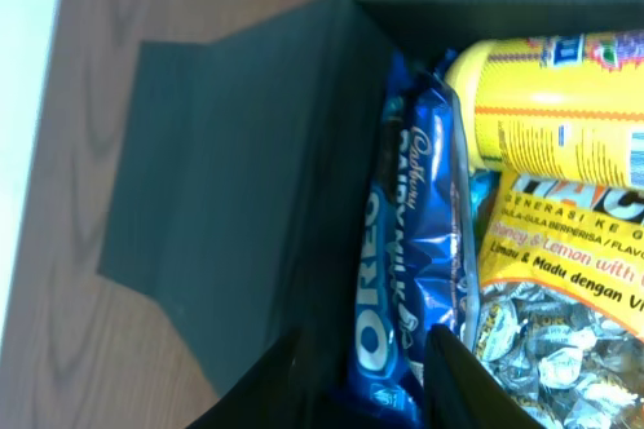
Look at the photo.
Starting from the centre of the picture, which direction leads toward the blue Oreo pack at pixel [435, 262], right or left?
right

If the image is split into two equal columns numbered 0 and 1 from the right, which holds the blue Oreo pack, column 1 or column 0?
column 0

